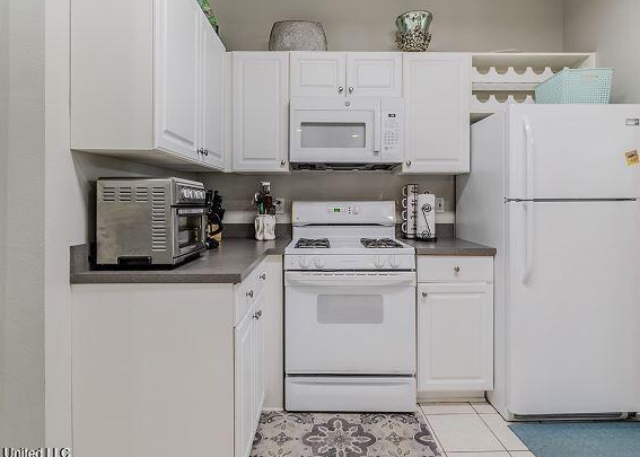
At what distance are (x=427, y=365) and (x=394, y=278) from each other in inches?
21.4

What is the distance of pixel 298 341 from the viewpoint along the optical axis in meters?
2.30

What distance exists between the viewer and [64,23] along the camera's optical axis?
1462 millimetres

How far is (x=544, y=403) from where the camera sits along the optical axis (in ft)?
7.14

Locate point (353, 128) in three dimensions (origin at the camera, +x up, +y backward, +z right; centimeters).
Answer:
(61, -251, 21)

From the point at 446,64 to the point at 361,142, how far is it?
759 millimetres

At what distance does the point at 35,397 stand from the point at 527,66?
3224 mm

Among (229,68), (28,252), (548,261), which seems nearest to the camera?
(28,252)

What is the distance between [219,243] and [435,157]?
1457 millimetres

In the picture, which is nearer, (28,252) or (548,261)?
(28,252)

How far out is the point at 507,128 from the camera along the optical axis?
2133 mm

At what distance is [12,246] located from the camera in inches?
54.0

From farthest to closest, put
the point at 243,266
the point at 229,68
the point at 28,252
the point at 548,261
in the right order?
the point at 229,68, the point at 548,261, the point at 243,266, the point at 28,252

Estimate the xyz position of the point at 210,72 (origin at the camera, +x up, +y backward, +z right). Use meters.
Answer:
(0.84, -2.21, -0.59)

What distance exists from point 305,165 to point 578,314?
1767mm

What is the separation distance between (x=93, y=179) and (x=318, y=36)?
1738mm

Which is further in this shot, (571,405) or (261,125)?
(261,125)

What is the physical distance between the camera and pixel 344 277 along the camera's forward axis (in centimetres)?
227

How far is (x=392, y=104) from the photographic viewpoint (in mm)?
2482

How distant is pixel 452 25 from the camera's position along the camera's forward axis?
2945 mm

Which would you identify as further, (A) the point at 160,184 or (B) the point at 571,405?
(B) the point at 571,405

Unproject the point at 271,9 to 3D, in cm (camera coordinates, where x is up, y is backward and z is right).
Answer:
(158, -295, -35)

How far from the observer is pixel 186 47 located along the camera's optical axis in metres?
1.81
